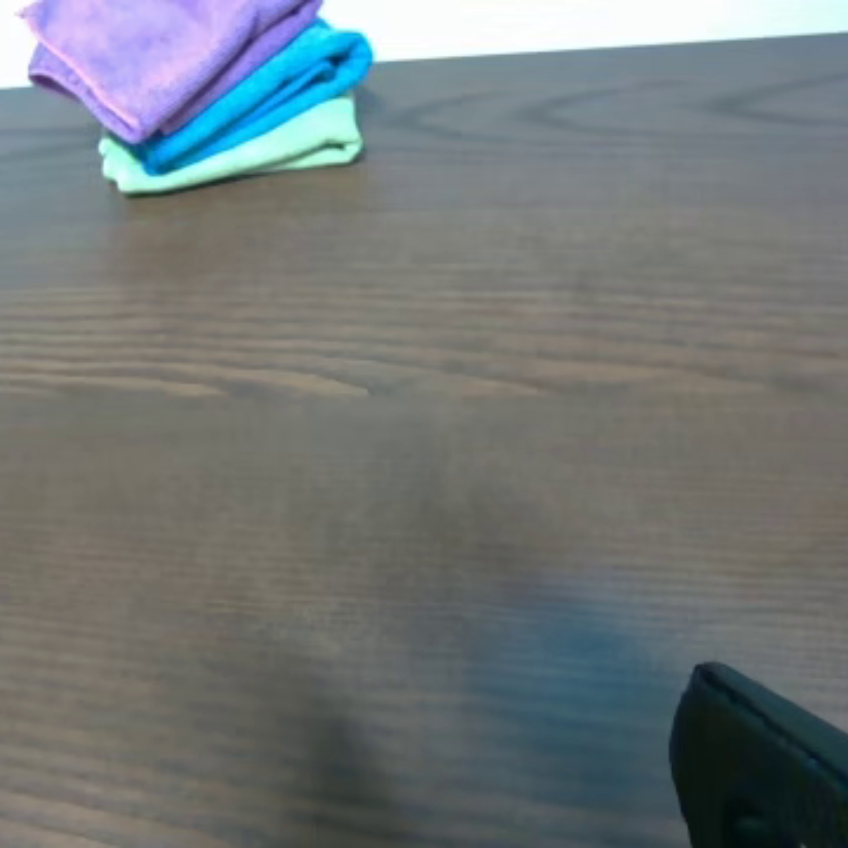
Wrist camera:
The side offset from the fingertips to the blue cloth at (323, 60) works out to 0.4 centimeters right.
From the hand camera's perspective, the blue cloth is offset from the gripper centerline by 6.8 centimeters up.
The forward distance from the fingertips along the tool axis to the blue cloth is 42.0 centimeters.
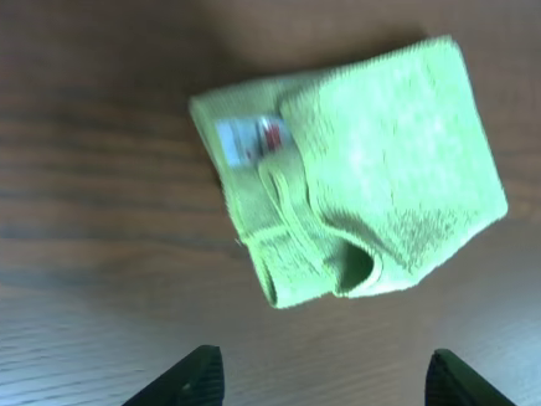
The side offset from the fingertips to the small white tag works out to 3.0 centimeters left.
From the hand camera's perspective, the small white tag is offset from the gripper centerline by 2.8 centimeters up.
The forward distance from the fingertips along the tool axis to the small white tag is 10.8 centimeters.
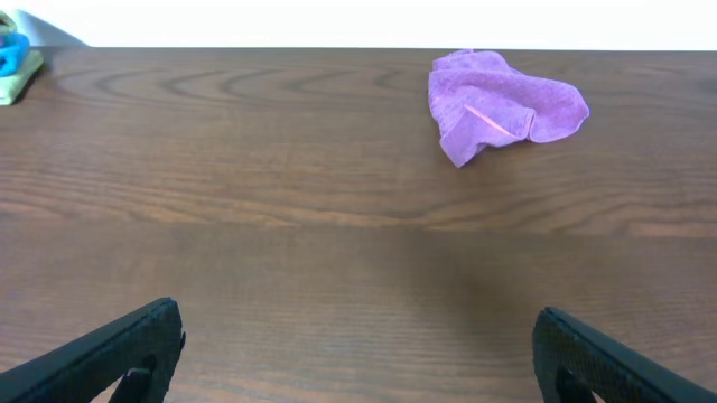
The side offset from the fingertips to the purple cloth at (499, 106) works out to 18.5 centimeters right.
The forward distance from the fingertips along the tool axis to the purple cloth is 41.0 centimeters.
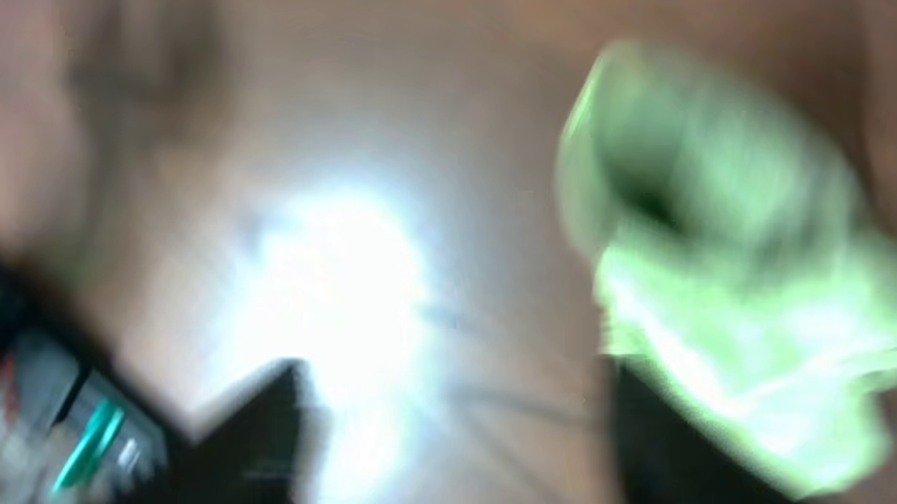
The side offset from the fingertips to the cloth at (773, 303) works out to 18.1 centimeters right.
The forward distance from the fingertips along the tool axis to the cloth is 18.6 centimeters.
